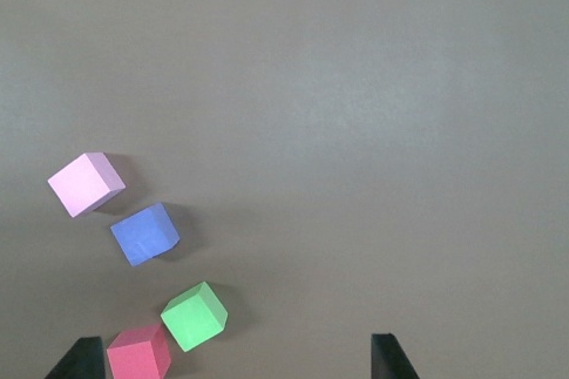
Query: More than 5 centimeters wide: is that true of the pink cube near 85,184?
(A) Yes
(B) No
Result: A
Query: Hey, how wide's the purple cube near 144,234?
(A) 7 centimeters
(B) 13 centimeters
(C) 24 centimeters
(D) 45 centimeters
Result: A
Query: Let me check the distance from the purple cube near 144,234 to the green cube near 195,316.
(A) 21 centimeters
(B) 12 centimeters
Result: B
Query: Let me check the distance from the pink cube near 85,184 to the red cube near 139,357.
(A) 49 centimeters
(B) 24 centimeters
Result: B
